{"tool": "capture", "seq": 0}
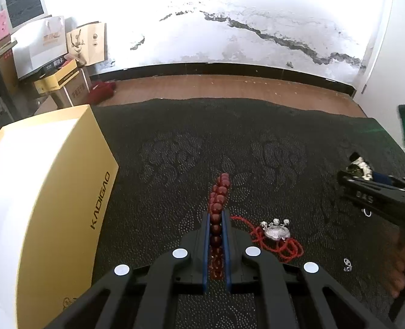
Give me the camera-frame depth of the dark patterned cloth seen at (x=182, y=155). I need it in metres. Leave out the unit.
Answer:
0.264
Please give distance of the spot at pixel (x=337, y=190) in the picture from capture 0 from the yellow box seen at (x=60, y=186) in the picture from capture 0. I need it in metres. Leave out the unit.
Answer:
0.336
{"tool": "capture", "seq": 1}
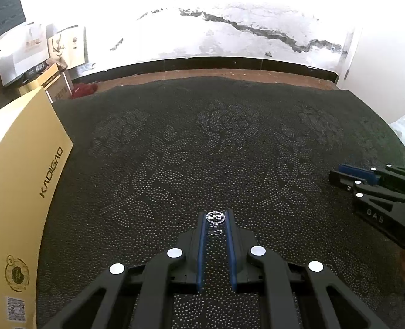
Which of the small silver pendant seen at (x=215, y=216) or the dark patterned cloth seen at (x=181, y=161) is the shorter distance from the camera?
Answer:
small silver pendant
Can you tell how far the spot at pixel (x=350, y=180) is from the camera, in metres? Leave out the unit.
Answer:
0.155
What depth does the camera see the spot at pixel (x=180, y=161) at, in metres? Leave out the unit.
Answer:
0.215
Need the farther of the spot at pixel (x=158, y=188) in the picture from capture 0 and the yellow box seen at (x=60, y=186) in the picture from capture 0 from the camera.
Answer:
spot at pixel (x=158, y=188) in the picture from capture 0
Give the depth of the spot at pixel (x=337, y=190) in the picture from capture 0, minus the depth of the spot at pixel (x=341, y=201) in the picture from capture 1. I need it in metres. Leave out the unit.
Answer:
0.047
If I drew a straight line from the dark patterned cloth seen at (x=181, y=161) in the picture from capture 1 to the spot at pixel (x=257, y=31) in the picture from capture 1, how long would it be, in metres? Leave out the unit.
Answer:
1.459
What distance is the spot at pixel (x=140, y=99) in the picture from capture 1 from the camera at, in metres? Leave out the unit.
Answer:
0.302
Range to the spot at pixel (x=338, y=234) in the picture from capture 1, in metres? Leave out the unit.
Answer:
0.150
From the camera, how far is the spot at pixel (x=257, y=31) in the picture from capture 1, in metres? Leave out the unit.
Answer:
1.137
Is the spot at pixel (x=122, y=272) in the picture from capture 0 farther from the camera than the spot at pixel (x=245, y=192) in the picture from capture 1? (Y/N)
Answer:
N
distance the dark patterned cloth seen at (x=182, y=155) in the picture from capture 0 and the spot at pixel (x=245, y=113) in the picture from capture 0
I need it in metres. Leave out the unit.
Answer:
0.147
